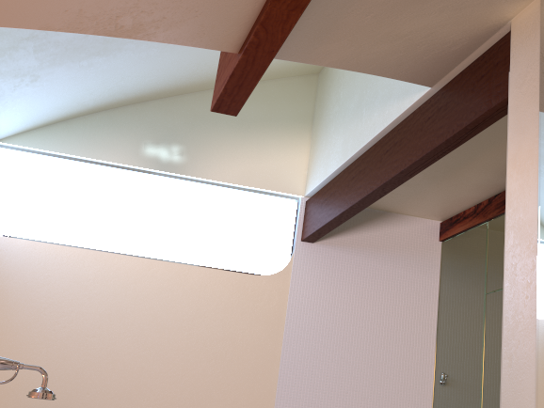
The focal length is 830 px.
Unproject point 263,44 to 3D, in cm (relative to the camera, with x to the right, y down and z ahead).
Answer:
(-3, -49, 257)

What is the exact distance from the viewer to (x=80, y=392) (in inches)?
198

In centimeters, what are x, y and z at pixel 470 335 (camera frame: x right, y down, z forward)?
(124, 82, 522)

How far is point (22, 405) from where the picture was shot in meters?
4.93

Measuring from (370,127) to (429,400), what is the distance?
6.69 feet

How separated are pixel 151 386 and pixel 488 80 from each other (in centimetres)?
292

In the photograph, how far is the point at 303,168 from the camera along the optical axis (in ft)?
19.1

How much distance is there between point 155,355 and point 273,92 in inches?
79.5

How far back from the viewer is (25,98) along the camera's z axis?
190 inches

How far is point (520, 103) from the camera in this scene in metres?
2.97

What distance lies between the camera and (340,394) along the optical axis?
17.8 feet

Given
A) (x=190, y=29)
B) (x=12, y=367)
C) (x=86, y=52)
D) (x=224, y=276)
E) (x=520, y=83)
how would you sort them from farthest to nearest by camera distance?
(x=224, y=276) → (x=86, y=52) → (x=520, y=83) → (x=190, y=29) → (x=12, y=367)

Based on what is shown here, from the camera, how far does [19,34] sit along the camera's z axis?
4028mm

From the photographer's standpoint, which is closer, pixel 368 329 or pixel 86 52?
pixel 86 52

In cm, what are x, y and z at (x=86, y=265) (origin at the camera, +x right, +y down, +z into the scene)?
(-115, 38, 523)

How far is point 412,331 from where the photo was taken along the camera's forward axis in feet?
18.6

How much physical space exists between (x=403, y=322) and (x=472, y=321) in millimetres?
571

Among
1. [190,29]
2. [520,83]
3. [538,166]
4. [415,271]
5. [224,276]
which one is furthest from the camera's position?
[415,271]

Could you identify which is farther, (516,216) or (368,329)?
(368,329)

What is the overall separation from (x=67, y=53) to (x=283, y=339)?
2.26 meters

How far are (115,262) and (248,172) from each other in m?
1.09

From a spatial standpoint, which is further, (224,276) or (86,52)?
(224,276)

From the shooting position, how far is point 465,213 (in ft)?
18.3
